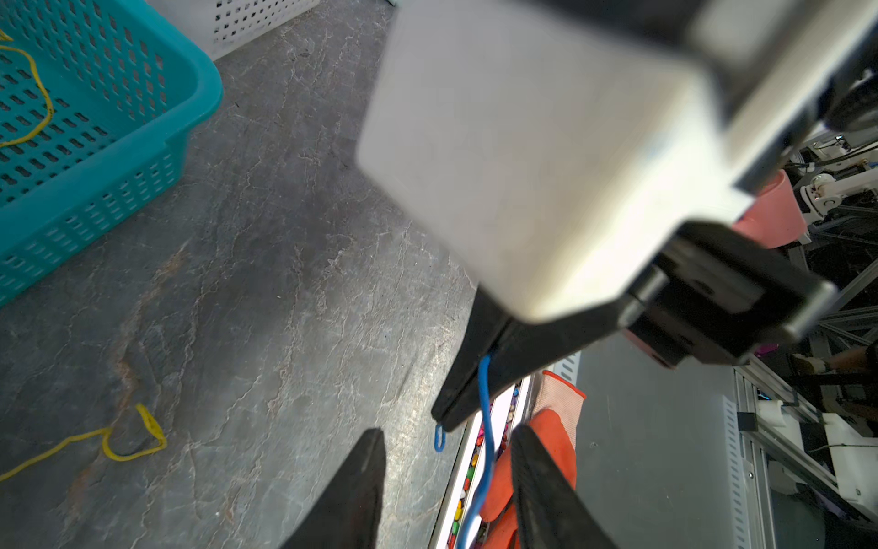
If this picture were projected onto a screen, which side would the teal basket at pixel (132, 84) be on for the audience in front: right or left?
left

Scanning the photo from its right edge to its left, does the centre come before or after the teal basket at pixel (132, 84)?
before

